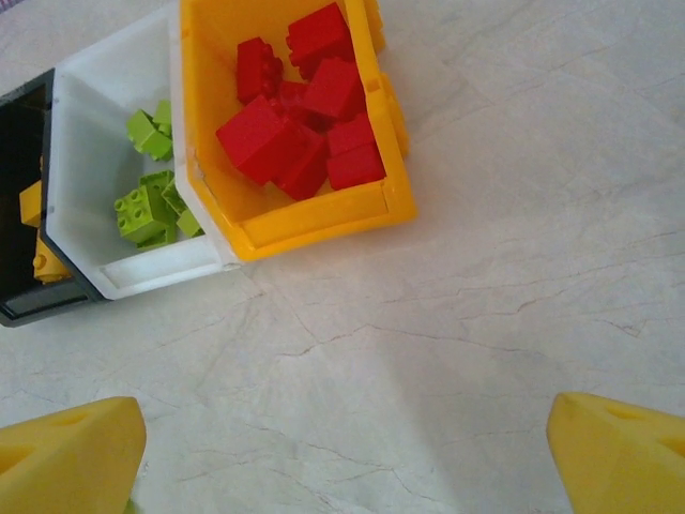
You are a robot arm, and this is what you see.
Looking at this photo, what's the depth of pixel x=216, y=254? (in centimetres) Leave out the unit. 27.6
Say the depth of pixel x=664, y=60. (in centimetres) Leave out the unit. 23.6
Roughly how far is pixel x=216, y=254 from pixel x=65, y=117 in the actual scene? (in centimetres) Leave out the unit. 16.2
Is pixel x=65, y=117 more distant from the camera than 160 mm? Yep
